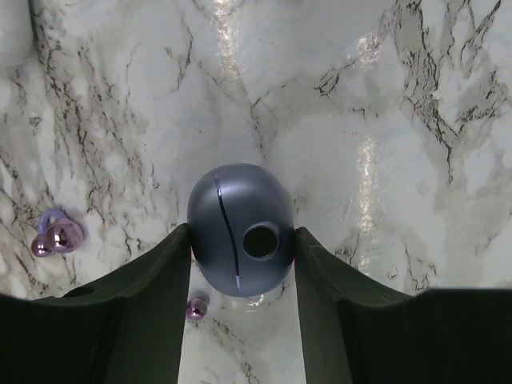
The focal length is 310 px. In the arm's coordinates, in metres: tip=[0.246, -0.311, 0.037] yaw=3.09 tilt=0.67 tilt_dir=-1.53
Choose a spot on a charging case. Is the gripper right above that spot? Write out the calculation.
Charging case: at (232, 216)
Spot straight below the gripper: (244, 235)
Gap right in the picture ≈ -0.003 m
Gap up in the picture ≈ 0.014 m
Picture right, in the arm's axes = (cos(yaw), sin(yaw)) = (cos(3.09), sin(3.09)) = (-0.999, 0.052)
Picture up, in the arm's axes = (-sin(yaw), cos(yaw)) = (-0.052, -0.999)
Move = gap right × picture right + gap up × picture up = -0.003 × (-0.999, 0.052) + 0.014 × (-0.052, -0.999) = (0.002, -0.014) m
New position = tip + move = (0.246, -0.311) + (0.002, -0.014) = (0.248, -0.325) m
Length of the move = √(0.002² + (-0.014)²) = 0.014 m
Lined up (within 0.02 m)? 0.014 < 0.02, so yes
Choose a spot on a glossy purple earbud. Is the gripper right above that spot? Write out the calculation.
Glossy purple earbud: at (56, 236)
Spot straight below the gripper: (244, 235)
Gap right in the picture ≈ -0.099 m
Gap up in the picture ≈ -0.005 m
Picture right, in the arm's axes = (cos(yaw), sin(yaw)) = (cos(3.09), sin(3.09)) = (-0.999, 0.052)
Picture up, in the arm's axes = (-sin(yaw), cos(yaw)) = (-0.052, -0.999)
Move = gap right × picture right + gap up × picture up = -0.099 × (-0.999, 0.052) + (-0.005) × (-0.052, -0.999) = (0.099, 0.000) m
New position = tip + move = (0.246, -0.311) + (0.099, 0.000) = (0.345, -0.311) m
Length of the move = √(0.099² + 0.000²) = 0.099 m
Lined up (within 0.02 m)? 0.099 ≥ 0.02, so no
